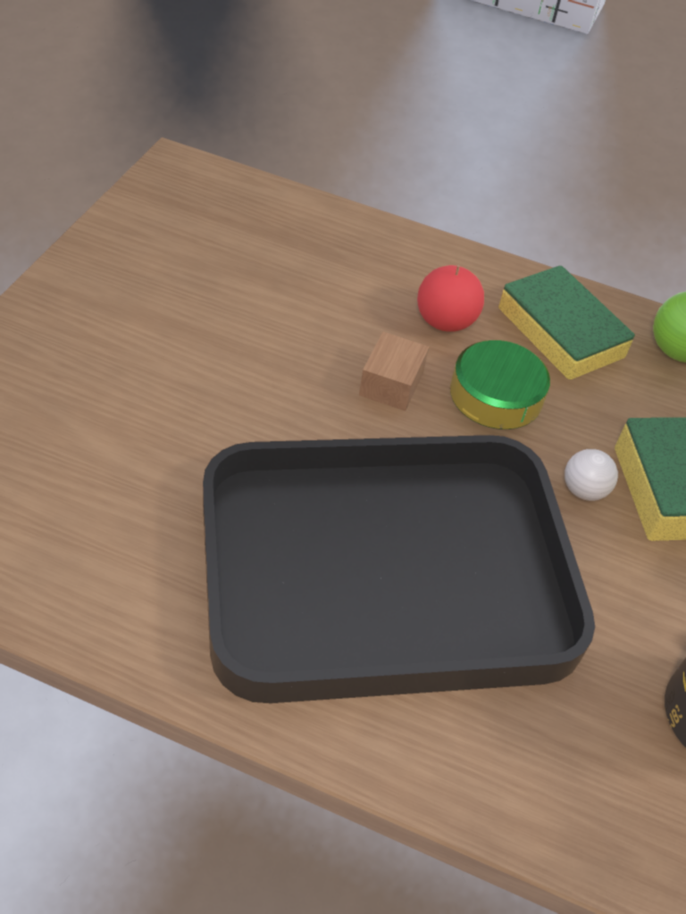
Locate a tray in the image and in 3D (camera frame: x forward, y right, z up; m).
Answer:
(388, 569), at (0.782, 0.035, -0.087)

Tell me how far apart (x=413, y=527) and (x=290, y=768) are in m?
0.223

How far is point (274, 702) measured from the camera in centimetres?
70.2

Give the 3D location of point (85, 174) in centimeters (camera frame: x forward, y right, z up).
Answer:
(225.7, -57.4, 63.0)

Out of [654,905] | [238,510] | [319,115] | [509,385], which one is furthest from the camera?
[319,115]

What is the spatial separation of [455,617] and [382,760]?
12.7cm

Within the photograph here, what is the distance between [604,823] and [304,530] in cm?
30.3

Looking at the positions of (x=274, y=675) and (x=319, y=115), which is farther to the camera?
(x=319, y=115)

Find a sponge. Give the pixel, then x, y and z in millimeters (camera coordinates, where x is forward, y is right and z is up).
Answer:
(565, 321), at (949, 209, 127)

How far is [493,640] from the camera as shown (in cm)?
75.0

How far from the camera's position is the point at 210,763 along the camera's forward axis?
1413 millimetres

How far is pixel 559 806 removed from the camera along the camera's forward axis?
0.676m

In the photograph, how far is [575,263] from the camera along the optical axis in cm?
222.9

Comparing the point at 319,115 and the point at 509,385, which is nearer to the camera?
the point at 509,385

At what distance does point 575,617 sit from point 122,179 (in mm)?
661

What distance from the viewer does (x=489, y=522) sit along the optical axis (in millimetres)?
821

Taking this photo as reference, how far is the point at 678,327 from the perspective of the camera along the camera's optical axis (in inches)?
36.79

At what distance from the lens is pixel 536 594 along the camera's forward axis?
78.1cm

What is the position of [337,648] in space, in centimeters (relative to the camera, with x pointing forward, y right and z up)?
(73.2, -0.4, -13.9)
